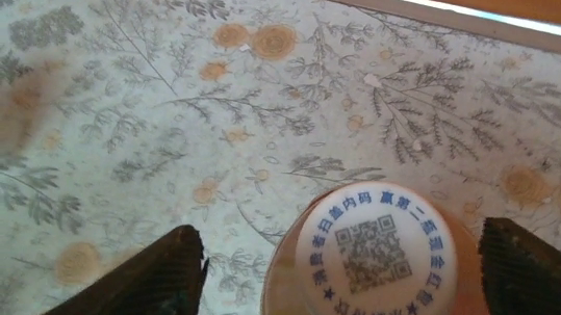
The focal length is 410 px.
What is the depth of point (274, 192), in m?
0.27
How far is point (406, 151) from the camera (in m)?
0.28
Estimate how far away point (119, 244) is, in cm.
26.2
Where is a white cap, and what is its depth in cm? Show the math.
Location: (378, 265)
Edge pixels: (296, 266), (456, 266)
Apparent span = 456 - 296 = 160 px
Physical span: about 2.8 cm
Distance from the camera = focal length * physical span / apparent span = 410 * 2.8 / 160 = 7.2 cm
